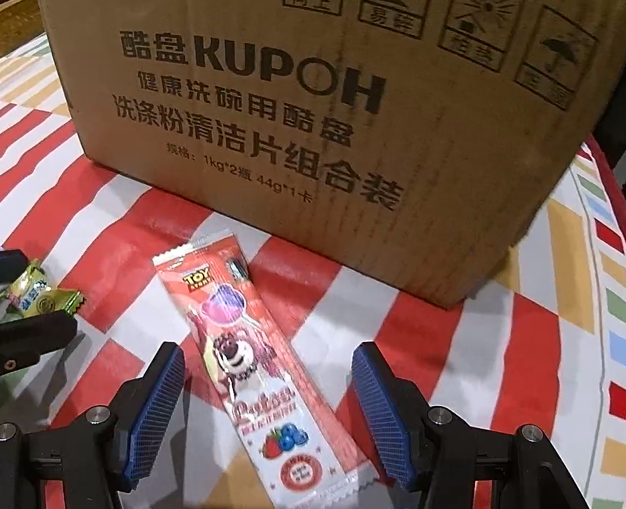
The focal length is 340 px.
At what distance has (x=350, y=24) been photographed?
0.074 meters

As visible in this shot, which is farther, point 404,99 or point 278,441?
point 278,441

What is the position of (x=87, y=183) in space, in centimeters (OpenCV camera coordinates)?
(-13.8, -4.5, 17.4)

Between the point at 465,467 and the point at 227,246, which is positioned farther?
the point at 227,246

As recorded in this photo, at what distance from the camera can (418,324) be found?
0.151 m

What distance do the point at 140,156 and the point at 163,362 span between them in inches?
4.44

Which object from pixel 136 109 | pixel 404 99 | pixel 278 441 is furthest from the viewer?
pixel 136 109

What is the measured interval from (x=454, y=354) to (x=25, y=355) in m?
0.179

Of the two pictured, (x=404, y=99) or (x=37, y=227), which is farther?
(x=37, y=227)

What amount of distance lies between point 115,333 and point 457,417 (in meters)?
0.134

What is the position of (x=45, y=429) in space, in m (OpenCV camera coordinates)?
(-0.110, 0.075, 0.096)

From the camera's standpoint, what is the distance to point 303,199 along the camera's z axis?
0.136 metres

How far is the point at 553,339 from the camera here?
0.154m

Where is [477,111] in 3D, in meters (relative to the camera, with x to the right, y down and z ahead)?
(0.046, -0.038, 0.079)

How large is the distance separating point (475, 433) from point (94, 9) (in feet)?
0.632

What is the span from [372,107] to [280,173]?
0.049 metres

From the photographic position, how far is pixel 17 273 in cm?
12.6

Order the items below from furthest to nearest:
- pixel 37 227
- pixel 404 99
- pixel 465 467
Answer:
pixel 37 227, pixel 404 99, pixel 465 467

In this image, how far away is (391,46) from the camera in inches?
2.97

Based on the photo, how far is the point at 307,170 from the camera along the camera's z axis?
0.402ft

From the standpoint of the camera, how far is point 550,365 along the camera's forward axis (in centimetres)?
14.5

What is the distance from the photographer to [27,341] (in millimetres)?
91

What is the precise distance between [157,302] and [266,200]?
6.7 cm
